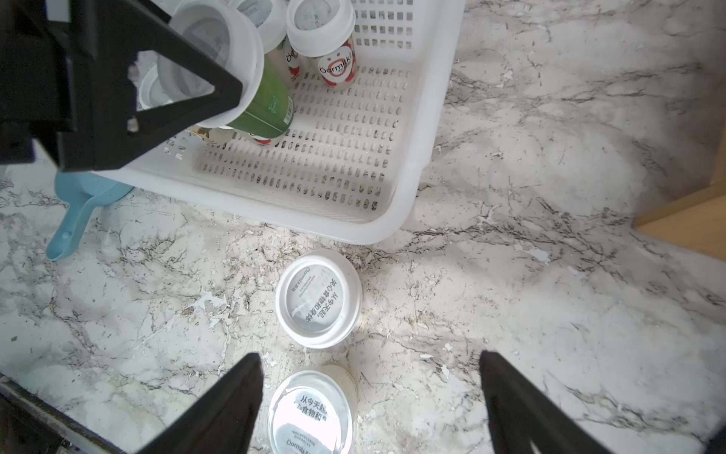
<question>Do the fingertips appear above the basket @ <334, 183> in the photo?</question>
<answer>No.</answer>
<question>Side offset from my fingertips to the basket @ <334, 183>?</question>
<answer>Something like 3.9 cm left.</answer>
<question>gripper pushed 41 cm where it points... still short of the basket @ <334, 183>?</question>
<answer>no</answer>
